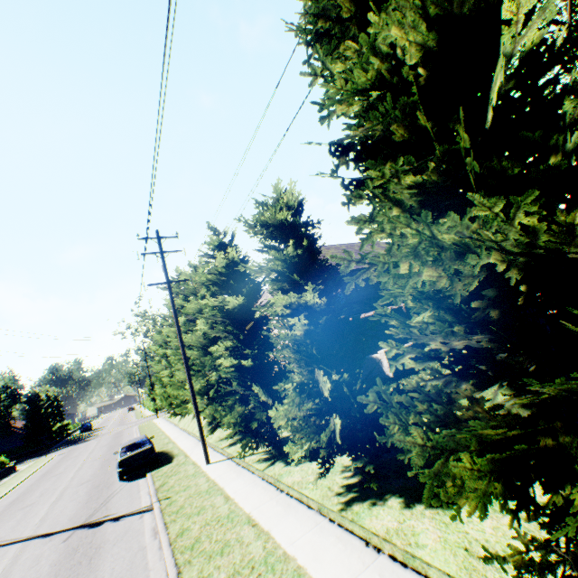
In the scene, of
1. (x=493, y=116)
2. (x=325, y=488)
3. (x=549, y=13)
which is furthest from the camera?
(x=325, y=488)

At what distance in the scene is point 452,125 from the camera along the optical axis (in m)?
3.11

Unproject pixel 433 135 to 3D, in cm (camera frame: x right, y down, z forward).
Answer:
(183, -194, 367)

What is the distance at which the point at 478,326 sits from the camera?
3.97 meters

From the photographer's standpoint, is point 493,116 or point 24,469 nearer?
point 493,116

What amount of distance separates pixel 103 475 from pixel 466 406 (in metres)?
21.8

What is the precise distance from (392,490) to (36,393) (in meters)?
63.7

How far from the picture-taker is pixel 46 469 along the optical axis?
88.7 feet

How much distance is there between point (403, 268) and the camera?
423cm

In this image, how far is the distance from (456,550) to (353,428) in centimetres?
267

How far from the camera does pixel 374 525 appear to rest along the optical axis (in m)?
6.07

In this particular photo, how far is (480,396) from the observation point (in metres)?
3.90

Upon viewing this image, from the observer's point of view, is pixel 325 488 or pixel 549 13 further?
pixel 325 488

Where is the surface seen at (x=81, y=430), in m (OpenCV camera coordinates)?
(-41.75, 28.47, 58.22)

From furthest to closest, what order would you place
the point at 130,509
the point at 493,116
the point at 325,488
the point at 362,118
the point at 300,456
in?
the point at 130,509 > the point at 325,488 > the point at 300,456 > the point at 362,118 > the point at 493,116

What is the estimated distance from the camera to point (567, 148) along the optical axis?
276cm

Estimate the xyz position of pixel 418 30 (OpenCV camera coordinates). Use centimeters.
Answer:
(167, -333, 372)

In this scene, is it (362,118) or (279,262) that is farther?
(279,262)

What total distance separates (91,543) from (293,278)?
10.6 m

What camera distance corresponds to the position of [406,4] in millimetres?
3551

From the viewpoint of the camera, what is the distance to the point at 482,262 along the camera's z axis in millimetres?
3021

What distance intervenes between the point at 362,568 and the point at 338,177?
6.87 metres

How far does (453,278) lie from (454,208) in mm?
1388
